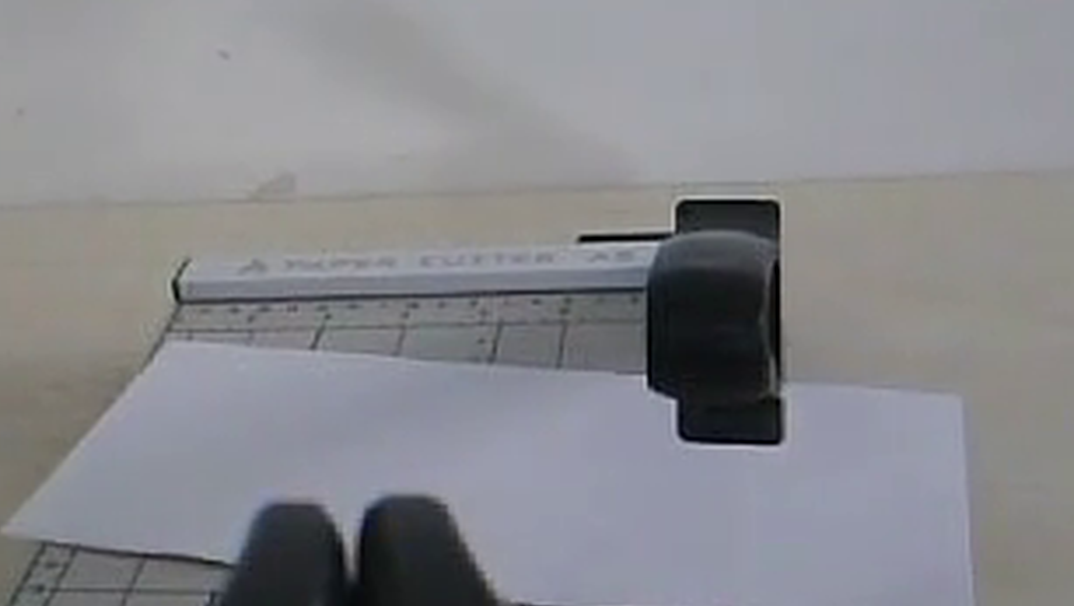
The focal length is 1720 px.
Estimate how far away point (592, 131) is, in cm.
70.0
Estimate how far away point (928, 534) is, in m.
0.413
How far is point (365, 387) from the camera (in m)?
0.513
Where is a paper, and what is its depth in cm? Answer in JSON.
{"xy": [834, 530], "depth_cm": 41.9}
